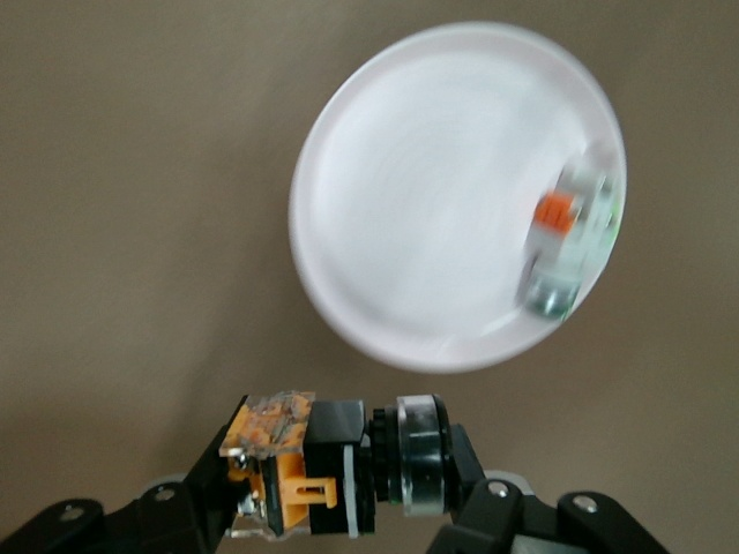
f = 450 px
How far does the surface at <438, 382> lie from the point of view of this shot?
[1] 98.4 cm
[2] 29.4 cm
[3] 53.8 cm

2

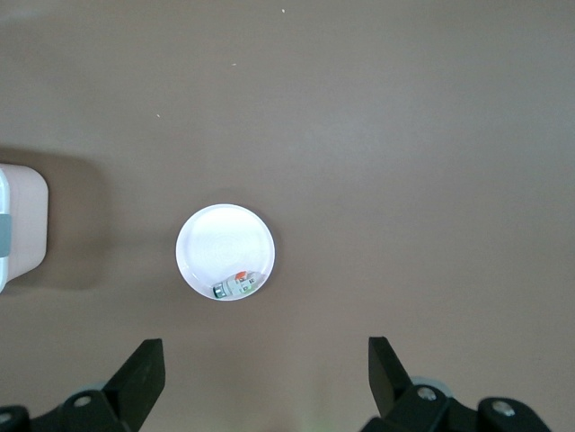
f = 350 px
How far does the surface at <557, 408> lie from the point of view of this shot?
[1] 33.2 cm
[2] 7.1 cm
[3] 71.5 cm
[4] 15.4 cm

3

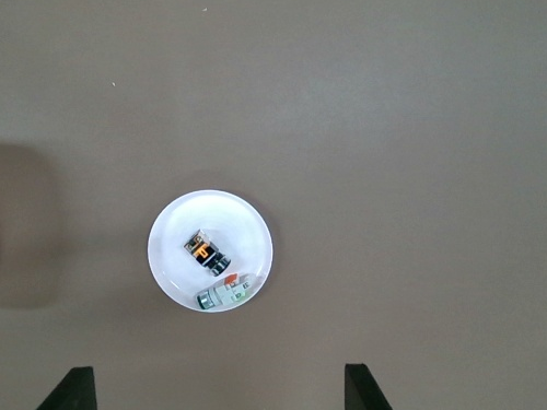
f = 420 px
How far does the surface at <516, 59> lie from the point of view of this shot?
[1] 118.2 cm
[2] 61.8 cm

2

